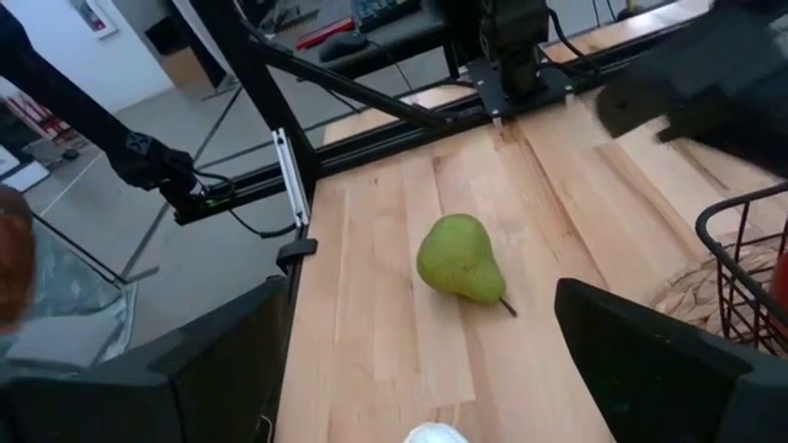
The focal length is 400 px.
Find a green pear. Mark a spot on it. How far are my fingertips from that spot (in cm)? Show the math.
Where the fingertips would meet: pixel (429, 292), depth ≈ 10.9 cm
Green pear: pixel (464, 257), depth ≈ 37.4 cm
Ahead = object depth - fingertip depth = 37.4 - 10.9 = 26.5 cm
Right of the fingertips ≈ 5.8 cm
Down from the fingertips ≈ 1.3 cm
Distance = √(ahead² + right² + down²) = √(26.5² + 5.8² + 1.3²) = 27.2 cm
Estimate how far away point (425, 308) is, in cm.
41.7
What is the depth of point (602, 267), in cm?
37.9
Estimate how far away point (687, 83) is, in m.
0.129
